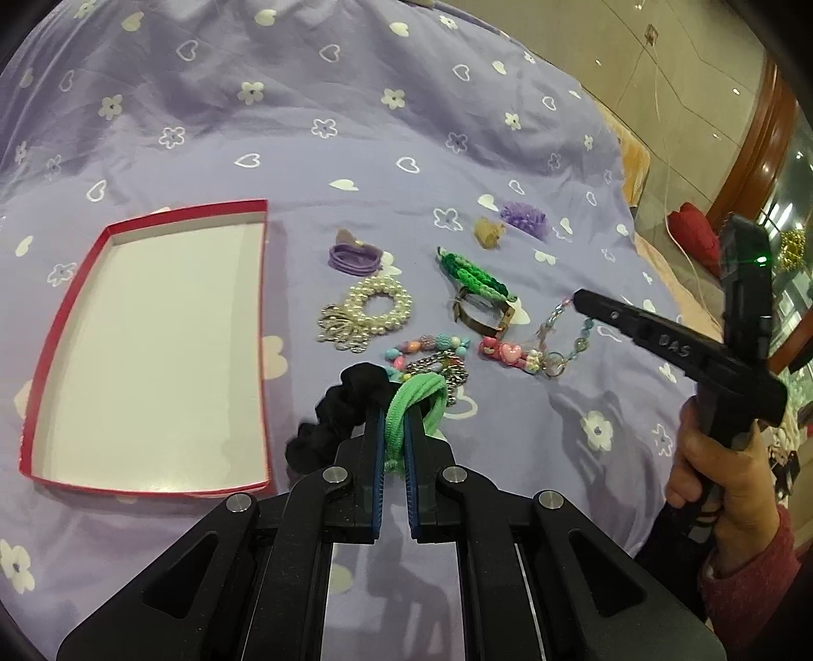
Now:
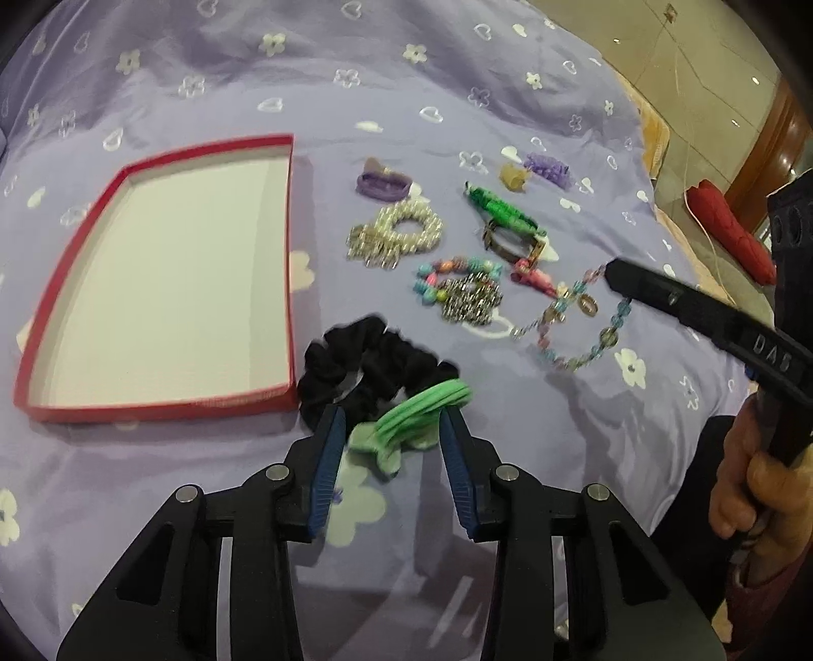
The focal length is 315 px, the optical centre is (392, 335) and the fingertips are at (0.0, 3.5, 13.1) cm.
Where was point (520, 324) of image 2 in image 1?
[484, 402]
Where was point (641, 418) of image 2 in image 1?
[605, 478]
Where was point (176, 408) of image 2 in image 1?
[168, 494]
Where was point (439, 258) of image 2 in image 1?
[406, 339]
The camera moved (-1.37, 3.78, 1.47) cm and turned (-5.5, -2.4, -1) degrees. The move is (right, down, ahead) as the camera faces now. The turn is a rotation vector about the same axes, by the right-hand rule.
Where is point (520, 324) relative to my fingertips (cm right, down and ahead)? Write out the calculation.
In image 1: (484, 402)
Lens distortion: too large to triangulate
Estimated depth ≈ 21.5 cm
Right of the camera ≈ 9.3 cm
Down from the camera ≈ -0.8 cm
Offset = (right, down, depth) - fingertips = (9.3, -0.8, 21.5) - (0.0, 3.5, 13.1) = (9.3, -4.3, 8.4) cm
Would closing now pinch that exact spot? no
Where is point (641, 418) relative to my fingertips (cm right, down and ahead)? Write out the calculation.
In image 1: (605, 478)
Lens distortion: too large to triangulate
Estimated depth ≈ 17.6 cm
Right of the camera ≈ 18.9 cm
Down from the camera ≈ 6.3 cm
Offset = (right, down, depth) - fingertips = (18.9, 6.3, 17.6) - (0.0, 3.5, 13.1) = (18.9, 2.8, 4.5) cm
Would closing now pinch that exact spot? no
